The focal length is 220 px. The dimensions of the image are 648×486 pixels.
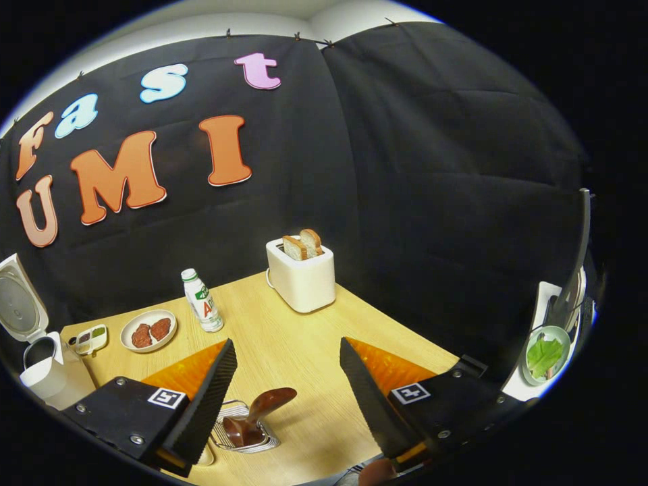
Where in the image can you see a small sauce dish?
(91, 337)

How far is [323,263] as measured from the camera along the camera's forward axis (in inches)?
18.85

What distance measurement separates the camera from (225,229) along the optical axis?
69.0cm

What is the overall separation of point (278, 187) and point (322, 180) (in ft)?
0.627

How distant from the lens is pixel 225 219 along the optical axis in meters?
0.678

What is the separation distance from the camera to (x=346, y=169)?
886 mm

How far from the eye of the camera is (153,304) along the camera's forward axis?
0.597 metres

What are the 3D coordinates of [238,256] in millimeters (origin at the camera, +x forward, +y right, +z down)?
(744, -309, 54)

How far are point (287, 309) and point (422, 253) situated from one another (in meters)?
0.548

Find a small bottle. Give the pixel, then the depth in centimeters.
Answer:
(202, 300), 41.7 centimeters

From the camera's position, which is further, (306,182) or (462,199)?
(306,182)

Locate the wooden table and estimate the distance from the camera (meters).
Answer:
[366, 328], 0.447 meters

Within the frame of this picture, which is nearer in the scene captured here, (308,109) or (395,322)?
(395,322)

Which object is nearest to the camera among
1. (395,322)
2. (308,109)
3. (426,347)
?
(426,347)

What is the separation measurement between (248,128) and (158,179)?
36.0cm

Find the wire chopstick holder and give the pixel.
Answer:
[248, 439]

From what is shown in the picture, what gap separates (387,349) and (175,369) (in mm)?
403

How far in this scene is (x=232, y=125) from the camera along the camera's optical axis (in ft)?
1.927

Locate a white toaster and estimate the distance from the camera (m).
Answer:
[302,273], 0.467 m

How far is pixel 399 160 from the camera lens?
2.387 feet

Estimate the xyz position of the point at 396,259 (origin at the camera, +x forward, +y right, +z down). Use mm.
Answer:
(871, 306, 76)

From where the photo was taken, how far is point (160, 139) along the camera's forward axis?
46.7 cm

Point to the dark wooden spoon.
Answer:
[262, 407]
